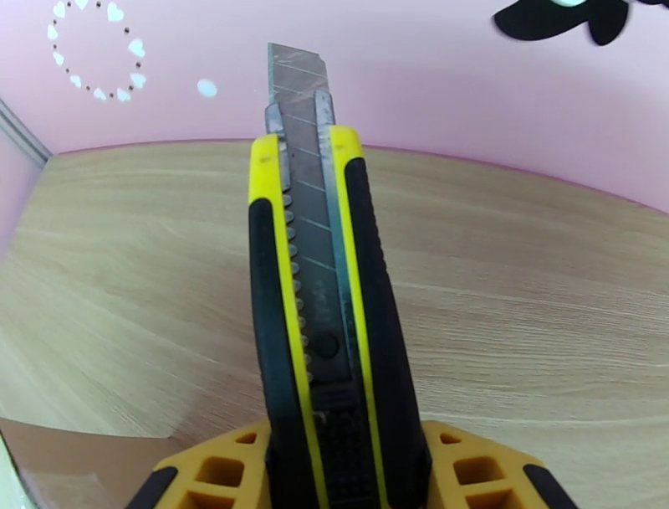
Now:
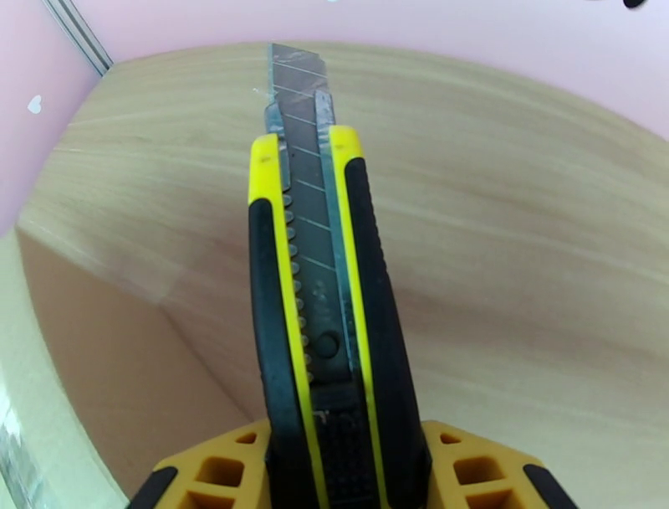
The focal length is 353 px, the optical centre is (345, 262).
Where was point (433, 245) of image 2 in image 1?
hidden
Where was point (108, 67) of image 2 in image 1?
[46, 159]
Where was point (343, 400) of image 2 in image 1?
on the gripper
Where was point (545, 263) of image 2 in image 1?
hidden
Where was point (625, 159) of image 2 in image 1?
[586, 262]
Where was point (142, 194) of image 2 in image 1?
[65, 334]
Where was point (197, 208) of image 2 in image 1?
[104, 361]
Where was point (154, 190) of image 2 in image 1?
[73, 332]
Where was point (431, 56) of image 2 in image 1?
hidden
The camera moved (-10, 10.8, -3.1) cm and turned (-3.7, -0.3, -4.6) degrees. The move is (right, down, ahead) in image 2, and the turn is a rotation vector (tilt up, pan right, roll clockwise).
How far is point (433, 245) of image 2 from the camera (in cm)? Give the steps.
Match in image 1: hidden, so can't triangulate
Depth by eye ≈ 25.7 cm
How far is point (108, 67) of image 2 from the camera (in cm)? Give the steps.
Match in image 1: (46, 159)
Lens distortion: too large to triangulate
Depth by eye ≈ 47.9 cm
